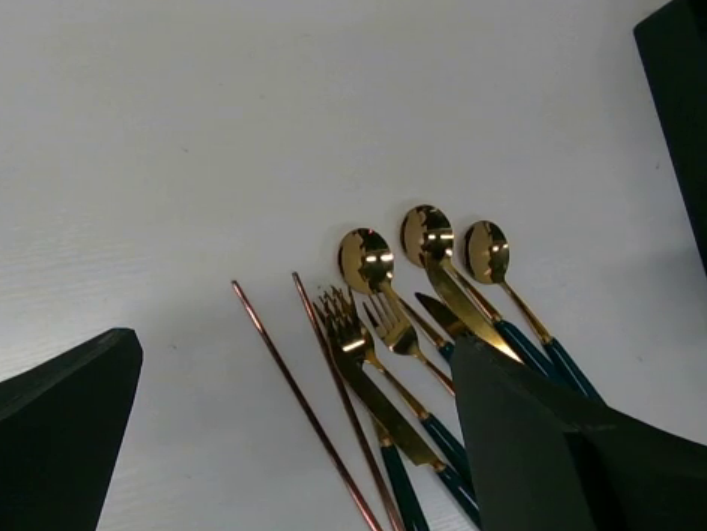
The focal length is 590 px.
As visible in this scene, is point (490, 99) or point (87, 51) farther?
point (490, 99)

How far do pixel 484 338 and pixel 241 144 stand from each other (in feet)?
0.70

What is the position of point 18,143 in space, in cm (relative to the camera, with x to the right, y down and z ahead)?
(-20.2, -7.4, 34.2)

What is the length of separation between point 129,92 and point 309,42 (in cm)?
12.9

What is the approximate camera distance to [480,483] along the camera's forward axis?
4.98 inches

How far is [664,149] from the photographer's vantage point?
0.51 metres

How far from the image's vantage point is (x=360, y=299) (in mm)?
397

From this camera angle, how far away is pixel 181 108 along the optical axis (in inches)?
14.87

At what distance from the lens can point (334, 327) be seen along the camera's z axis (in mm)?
384

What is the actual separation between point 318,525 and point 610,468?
1.080 feet

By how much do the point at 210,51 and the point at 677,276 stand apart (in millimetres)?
400

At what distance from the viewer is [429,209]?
40.7 centimetres

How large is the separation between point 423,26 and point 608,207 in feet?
0.66

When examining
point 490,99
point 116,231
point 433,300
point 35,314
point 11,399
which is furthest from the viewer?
point 490,99

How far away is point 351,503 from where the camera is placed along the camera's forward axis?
14.81 inches

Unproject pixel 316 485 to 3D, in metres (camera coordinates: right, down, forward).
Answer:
(-0.024, 0.140, 0.370)

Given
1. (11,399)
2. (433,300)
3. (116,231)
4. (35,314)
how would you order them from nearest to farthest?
(11,399), (35,314), (116,231), (433,300)

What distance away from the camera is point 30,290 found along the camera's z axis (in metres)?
0.33

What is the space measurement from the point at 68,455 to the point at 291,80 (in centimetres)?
34.0

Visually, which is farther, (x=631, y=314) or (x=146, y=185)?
(x=631, y=314)

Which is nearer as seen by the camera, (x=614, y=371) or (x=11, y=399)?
(x=11, y=399)

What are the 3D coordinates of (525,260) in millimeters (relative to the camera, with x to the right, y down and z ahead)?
(126, -4, 444)

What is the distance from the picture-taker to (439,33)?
44.9 centimetres
